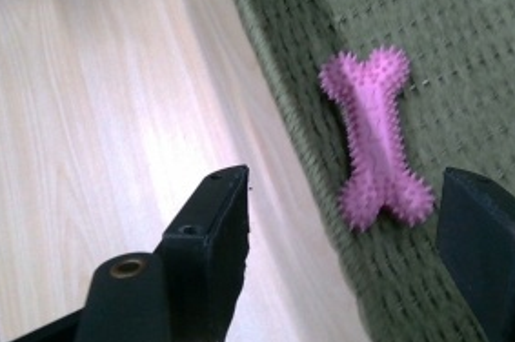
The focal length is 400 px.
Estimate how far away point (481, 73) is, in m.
0.27
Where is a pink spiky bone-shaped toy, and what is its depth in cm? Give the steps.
Location: (375, 142)
Endpoints: (364, 60), (388, 209)
Size in pixels = √((388 − 364)² + (209 − 60)²) = 151 px
Actual size ≈ 9.7 cm
Depth = focal length × actual size / size in pixels = 400 × 9.7 / 151 = 25.7 cm
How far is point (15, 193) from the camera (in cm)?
30.1
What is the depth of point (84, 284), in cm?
27.6
